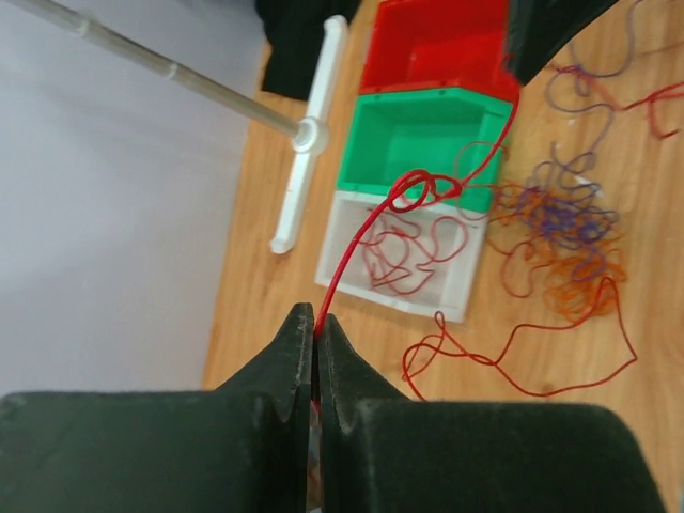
Give the depth of pixel x=5, y=165 relative to the camera. Use a full sentence.
From the lens, pixel x=5, y=165 is about 583 mm away.
How far into the scene is pixel x=479, y=290, counting from the camera? Use a full sentence.
The scene depth at pixel x=479, y=290 is 528 mm.
Quick one: depth of pixel x=49, y=310? Use a full sentence.
Relative to the camera, pixel x=49, y=310 sits at a depth of 642 mm.
What's the range from the camera to pixel x=580, y=129? Use a full sentence.
The camera sees pixel x=580, y=129 at a depth of 480 mm.
Report the point-to-point distance between pixel x=30, y=152 and pixel x=49, y=310. Use a full sentence.
The distance of pixel x=30, y=152 from pixel x=49, y=310 is about 224 mm.
I need to know which of pixel x=30, y=152 and pixel x=664, y=401 is farther from the camera. Use a full sentence.
Looking at pixel x=30, y=152 and pixel x=664, y=401, the one further back is pixel x=30, y=152.
